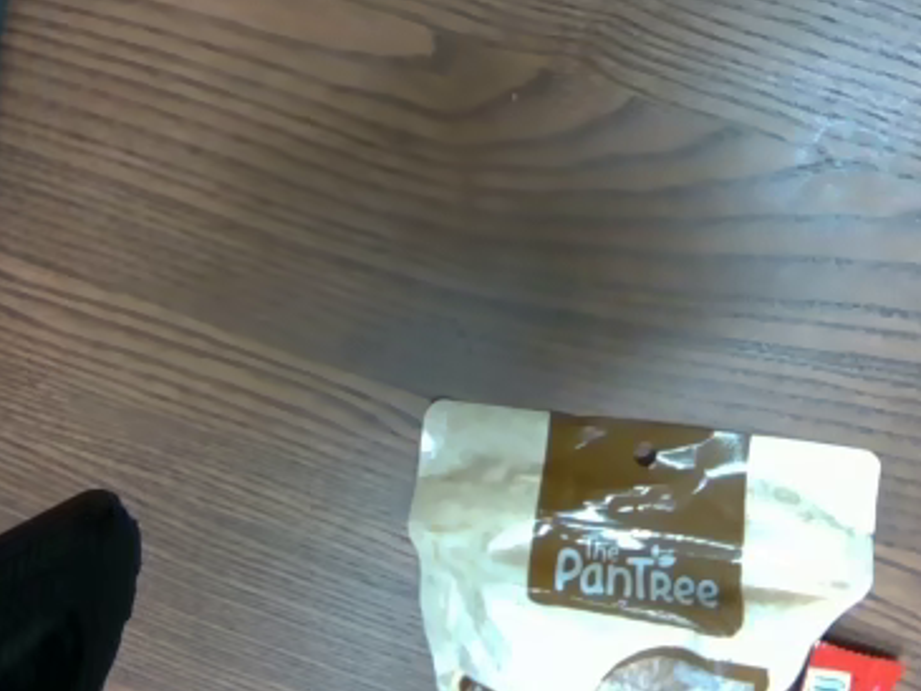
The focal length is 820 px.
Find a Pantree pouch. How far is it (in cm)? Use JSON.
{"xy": [644, 551], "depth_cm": 27.1}
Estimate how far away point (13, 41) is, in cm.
28.2
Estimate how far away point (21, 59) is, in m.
0.28
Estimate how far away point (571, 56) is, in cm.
26.5
